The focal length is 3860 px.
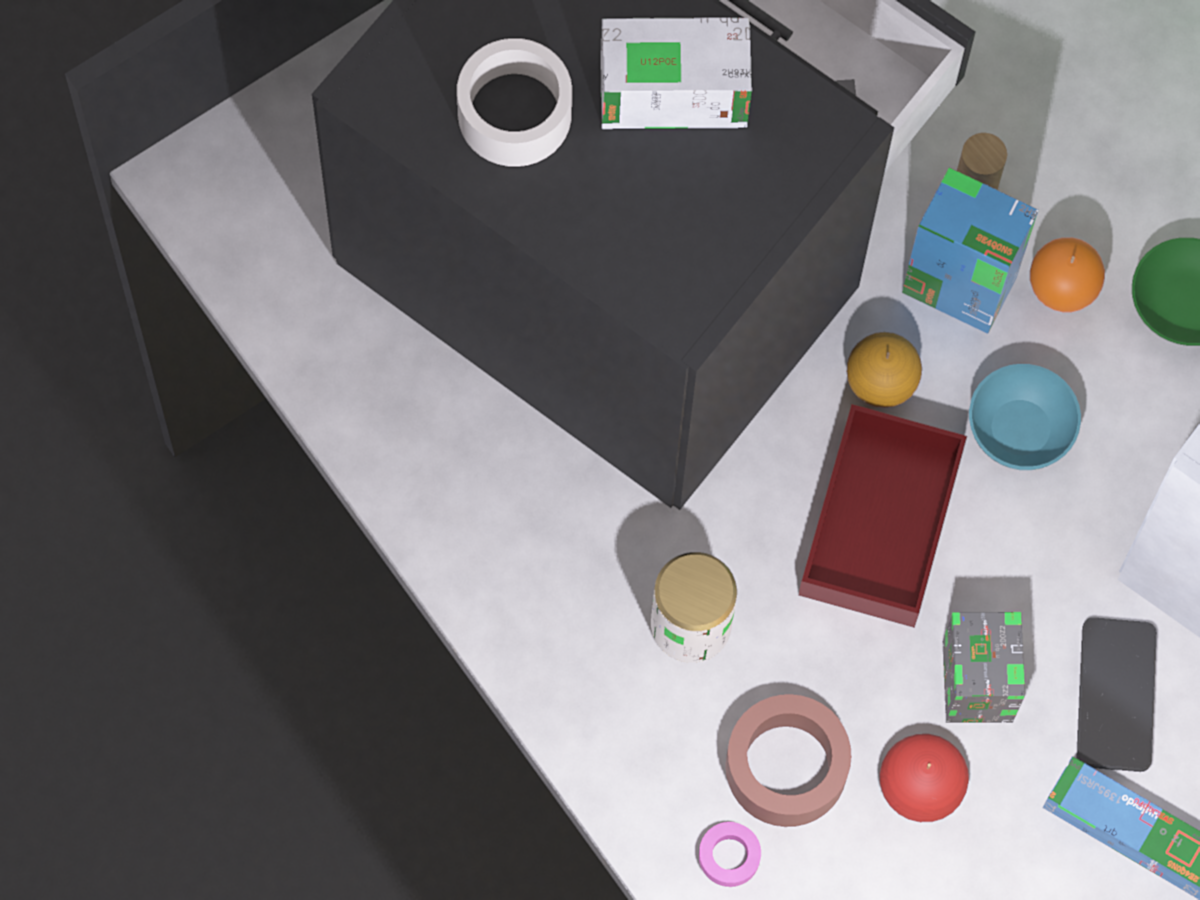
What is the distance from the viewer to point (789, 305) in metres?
3.396

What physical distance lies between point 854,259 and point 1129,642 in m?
0.432

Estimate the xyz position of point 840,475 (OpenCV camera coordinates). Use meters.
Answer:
(0.223, 0.024, 3.582)

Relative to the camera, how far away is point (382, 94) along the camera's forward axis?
329.7cm

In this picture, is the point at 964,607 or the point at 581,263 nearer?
the point at 581,263

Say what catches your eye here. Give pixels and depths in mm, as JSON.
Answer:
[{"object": "can", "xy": [693, 607], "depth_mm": 3426}, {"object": "phone", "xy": [1116, 694], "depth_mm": 3513}]

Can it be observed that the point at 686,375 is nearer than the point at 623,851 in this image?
Yes

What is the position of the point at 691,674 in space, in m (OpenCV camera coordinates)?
(0.084, 0.205, 3.520)

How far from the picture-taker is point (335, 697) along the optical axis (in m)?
4.353

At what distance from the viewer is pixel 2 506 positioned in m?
4.420

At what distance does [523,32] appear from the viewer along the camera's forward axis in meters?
3.319

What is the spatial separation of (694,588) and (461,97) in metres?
0.502

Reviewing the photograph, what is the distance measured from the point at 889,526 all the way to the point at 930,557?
0.068 m

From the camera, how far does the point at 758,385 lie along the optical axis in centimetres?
351.4

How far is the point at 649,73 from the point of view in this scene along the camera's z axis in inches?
126.99

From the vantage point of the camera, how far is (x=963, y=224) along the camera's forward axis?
3.486m

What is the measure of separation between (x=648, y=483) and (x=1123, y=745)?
49.5 cm
